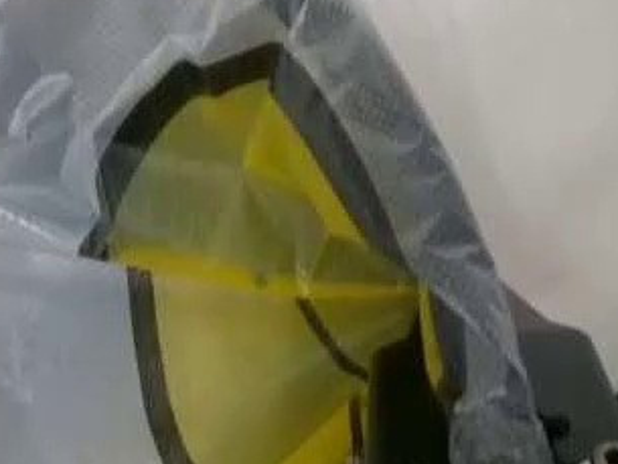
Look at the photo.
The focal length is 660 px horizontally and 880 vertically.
pixel <13, 179> camera distance (millimeters) ... 156
dist pixel <509, 193> to pixel <185, 187> (millimeters) ... 331
pixel <349, 130> distance to camera (millimeters) ... 117
closer to camera (pixel <509, 193> vs pixel <185, 187>) ... pixel <185, 187>
pixel <590, 146> depth from viewpoint (millimeters) ... 423
pixel <568, 238> depth (millimeters) ... 447
